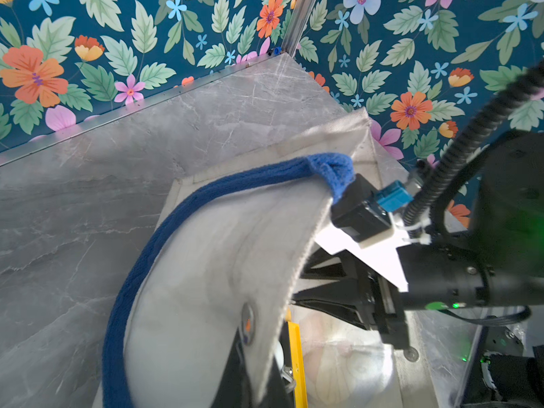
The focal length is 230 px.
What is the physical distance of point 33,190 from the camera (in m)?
0.305

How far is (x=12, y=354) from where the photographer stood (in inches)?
9.06

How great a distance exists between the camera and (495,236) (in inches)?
5.78

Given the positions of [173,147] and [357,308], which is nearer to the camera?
[357,308]

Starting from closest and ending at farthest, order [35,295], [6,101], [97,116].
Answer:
[35,295]
[6,101]
[97,116]

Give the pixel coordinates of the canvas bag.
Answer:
[223, 265]

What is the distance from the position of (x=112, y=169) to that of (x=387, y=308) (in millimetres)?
412

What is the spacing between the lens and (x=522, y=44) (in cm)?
43.7

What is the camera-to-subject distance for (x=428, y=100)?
563mm

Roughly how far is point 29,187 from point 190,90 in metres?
0.326

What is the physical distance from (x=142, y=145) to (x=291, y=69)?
0.440 m

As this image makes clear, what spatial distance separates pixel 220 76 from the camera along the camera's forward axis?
535mm

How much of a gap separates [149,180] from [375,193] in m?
0.355

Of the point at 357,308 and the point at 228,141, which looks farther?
the point at 228,141

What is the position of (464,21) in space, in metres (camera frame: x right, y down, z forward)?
(0.366, -0.326, 0.466)

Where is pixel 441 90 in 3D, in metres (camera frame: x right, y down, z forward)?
(0.376, -0.238, 0.538)

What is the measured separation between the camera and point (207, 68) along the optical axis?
0.522 meters

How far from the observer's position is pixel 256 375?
0.209 feet
